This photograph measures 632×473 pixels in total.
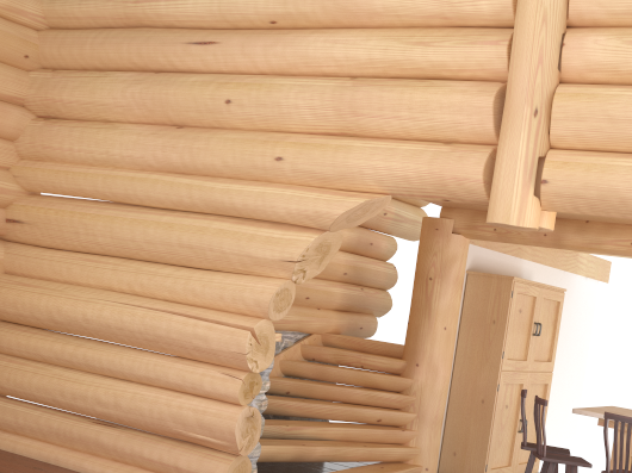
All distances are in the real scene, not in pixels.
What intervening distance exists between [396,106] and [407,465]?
181 inches

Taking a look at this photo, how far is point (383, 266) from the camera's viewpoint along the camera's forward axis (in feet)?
42.8

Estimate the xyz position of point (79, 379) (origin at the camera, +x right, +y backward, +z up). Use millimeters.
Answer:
(-2164, -9683, -1311)

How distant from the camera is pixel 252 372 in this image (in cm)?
882

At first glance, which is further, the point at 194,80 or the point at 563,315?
the point at 563,315

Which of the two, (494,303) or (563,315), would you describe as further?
(563,315)

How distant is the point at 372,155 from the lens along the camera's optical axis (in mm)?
8300

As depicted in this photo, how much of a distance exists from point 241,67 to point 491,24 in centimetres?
229

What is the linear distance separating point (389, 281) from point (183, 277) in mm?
4393

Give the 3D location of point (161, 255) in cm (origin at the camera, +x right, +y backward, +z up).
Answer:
(-137, -945, -17)

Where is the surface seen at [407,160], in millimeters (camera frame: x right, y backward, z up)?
(700, -8129, 581)

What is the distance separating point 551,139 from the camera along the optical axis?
300 inches

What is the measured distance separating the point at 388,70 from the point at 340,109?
48 cm

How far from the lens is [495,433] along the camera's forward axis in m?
12.0

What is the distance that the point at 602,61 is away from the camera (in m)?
7.49

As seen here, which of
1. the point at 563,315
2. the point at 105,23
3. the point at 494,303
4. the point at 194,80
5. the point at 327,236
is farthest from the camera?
the point at 563,315

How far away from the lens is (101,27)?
10264mm

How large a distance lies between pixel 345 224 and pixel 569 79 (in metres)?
2.10

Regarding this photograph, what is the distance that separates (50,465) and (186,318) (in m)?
1.97

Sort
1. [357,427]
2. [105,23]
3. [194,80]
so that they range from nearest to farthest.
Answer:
[194,80], [105,23], [357,427]

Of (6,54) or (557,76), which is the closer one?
(557,76)

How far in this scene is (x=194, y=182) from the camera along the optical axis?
9.26m

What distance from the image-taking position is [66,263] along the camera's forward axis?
32.9ft
